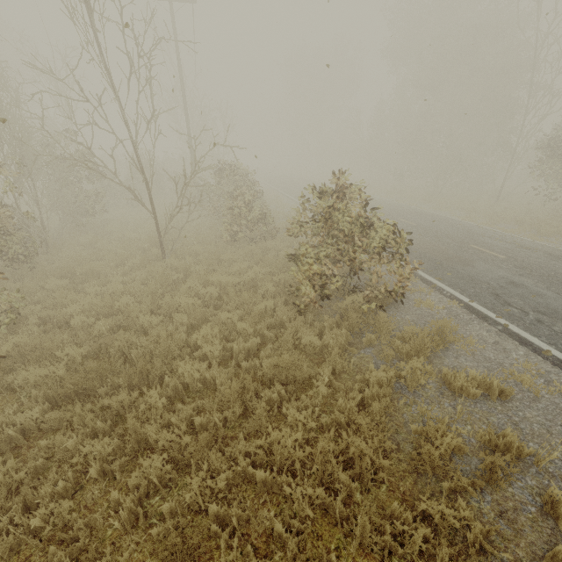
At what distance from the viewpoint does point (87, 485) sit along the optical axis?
146 inches

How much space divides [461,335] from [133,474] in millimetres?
6591

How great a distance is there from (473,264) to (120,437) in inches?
426

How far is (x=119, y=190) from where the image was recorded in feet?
65.4

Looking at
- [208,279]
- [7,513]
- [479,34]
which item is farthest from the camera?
[479,34]

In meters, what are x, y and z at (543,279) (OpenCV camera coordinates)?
(7.87, -0.04, 8.44)

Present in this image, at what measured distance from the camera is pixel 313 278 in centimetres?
671

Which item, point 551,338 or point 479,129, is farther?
point 479,129

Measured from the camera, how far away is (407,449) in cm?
409

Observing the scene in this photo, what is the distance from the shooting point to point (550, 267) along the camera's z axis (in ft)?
30.6

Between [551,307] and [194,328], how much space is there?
29.2 feet

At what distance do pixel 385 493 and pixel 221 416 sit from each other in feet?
8.18

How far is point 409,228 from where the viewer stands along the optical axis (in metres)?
13.9

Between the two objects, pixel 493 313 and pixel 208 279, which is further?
pixel 208 279

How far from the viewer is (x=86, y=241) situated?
12320 mm

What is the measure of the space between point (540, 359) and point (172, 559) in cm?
694

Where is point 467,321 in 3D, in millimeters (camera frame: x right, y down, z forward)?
(4555, 997, 6859)

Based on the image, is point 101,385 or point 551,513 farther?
point 101,385

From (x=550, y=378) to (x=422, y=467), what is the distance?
3489mm

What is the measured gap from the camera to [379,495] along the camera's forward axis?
3.59 m

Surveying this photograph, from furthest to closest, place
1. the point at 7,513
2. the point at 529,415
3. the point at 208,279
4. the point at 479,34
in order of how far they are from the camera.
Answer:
the point at 479,34 > the point at 208,279 > the point at 529,415 > the point at 7,513

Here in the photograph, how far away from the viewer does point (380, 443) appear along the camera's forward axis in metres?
3.81

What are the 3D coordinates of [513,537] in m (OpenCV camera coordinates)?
(2.55, 2.82, 3.08)
